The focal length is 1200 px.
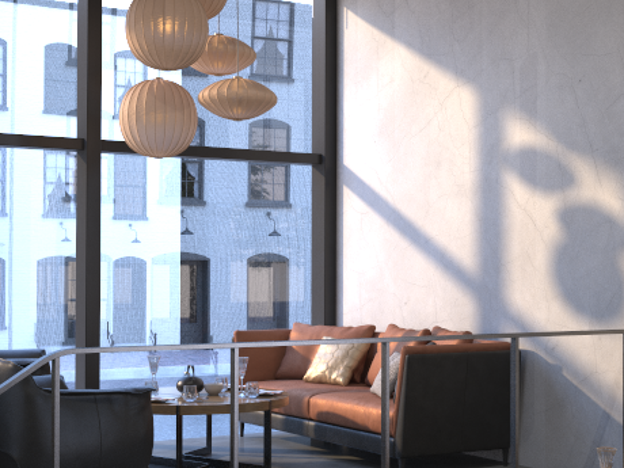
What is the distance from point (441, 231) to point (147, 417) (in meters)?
2.62

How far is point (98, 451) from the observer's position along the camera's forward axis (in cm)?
583

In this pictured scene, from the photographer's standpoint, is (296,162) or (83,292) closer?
(83,292)

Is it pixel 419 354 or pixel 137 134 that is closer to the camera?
pixel 419 354

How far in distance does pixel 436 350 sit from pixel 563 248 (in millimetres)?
938

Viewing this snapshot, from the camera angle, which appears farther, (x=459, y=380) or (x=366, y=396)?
(x=366, y=396)

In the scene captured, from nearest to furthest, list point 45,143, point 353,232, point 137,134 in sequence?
point 137,134 < point 45,143 < point 353,232

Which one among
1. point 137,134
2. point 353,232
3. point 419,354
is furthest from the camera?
point 353,232

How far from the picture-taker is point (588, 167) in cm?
664

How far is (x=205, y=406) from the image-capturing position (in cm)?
661

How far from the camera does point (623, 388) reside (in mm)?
6258

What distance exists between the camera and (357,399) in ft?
23.5

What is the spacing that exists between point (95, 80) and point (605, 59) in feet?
11.3

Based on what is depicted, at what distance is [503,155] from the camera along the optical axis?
24.0ft

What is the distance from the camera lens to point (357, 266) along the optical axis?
8.75 metres

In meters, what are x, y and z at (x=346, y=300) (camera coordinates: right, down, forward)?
(0.26, 0.49, 8.87)

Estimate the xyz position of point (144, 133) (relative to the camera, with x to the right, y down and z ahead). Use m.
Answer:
(-0.98, -0.59, 7.19)

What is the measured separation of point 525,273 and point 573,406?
86 cm

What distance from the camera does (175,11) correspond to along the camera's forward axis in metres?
6.73

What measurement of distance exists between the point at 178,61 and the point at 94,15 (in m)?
1.54

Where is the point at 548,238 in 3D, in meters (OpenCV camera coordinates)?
(1.38, 0.02, 6.92)

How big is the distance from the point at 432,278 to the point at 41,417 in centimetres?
309

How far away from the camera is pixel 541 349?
6952 millimetres
